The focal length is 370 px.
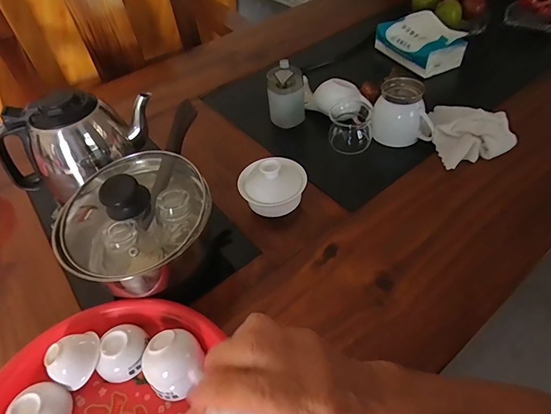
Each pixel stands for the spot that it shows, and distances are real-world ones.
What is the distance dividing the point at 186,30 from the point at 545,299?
5.152ft

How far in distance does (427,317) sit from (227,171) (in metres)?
0.336

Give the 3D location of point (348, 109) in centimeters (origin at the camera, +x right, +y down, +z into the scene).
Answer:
(10.9, -14.5, 55.5)

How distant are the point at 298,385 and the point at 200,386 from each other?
0.057 meters

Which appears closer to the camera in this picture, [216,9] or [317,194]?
[317,194]

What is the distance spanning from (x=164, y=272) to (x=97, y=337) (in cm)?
8.7

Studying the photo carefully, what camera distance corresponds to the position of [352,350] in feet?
1.213

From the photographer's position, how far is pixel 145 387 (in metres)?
0.357

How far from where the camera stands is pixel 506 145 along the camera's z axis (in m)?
0.512

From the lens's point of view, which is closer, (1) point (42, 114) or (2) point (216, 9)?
(1) point (42, 114)

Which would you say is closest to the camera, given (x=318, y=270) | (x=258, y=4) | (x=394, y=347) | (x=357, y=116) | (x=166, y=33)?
(x=394, y=347)

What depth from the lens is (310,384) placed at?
0.714 feet

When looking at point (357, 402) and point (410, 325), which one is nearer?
point (357, 402)

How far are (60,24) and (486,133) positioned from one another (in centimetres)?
146.7

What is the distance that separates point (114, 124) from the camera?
1.585 feet

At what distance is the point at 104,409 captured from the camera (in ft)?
1.147

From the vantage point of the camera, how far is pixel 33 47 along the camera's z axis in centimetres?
134.9

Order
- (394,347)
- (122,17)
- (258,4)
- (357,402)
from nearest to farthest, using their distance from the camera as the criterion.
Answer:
(357,402), (394,347), (122,17), (258,4)

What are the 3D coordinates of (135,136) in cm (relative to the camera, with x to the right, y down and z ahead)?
(-18.5, -9.3, 49.5)

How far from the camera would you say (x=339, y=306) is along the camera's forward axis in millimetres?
395

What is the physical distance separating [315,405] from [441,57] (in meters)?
0.655

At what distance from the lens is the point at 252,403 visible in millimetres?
204

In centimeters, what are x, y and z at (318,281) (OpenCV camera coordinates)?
(4.8, 8.3, 41.6)
